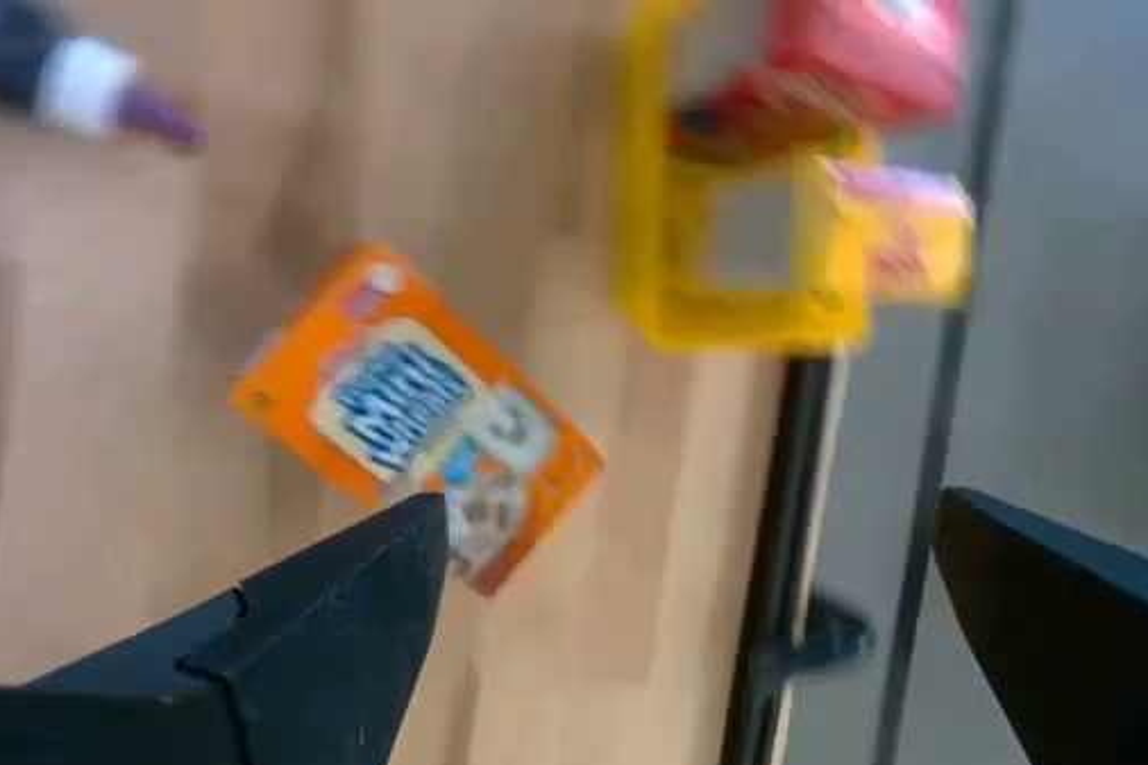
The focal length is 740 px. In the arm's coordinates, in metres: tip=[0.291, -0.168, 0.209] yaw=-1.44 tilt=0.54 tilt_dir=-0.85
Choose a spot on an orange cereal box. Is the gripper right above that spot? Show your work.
Orange cereal box: pixel (380, 387)
Where the gripper would land: (450, 420)
Gap right in the image ≈ -0.024 m
Gap up in the image ≈ 0.012 m
Image right, in the arm's axes = (cos(yaw), sin(yaw)) = (cos(-1.44), sin(-1.44)) = (0.130, -0.991)
Image up, in the arm's axes = (-sin(yaw), cos(yaw)) = (0.991, 0.130)
Move = gap right × image right + gap up × image up = -0.024 × (0.130, -0.991) + 0.012 × (0.991, 0.130) = (0.009, 0.025) m
Target = tip + move = (0.291, -0.168) + (0.009, 0.025) = (0.300, -0.143) m
Length of the move = √(0.009² + 0.025²) = 0.027 m
Lined up (within 0.02 m)? 0.027 ≥ 0.02, so no
